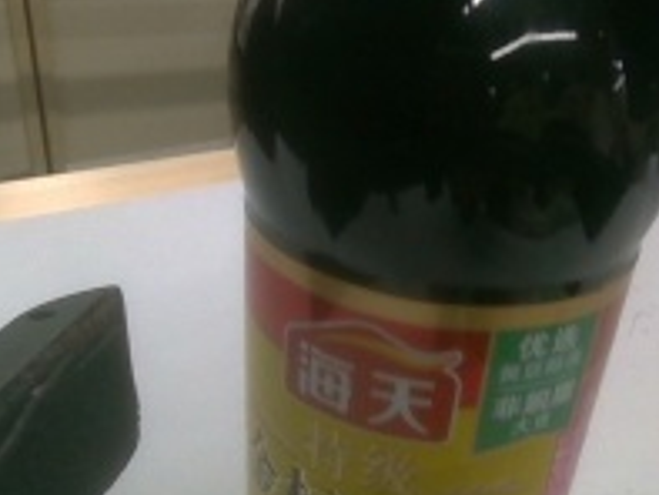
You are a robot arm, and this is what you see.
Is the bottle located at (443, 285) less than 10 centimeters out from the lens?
Yes
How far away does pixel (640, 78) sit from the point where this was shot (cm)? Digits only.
7.9
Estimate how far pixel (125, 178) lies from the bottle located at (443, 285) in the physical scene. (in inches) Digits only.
16.8
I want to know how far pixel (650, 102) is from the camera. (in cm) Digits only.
8.1
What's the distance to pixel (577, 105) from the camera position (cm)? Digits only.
7.7
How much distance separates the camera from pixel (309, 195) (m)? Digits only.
0.087
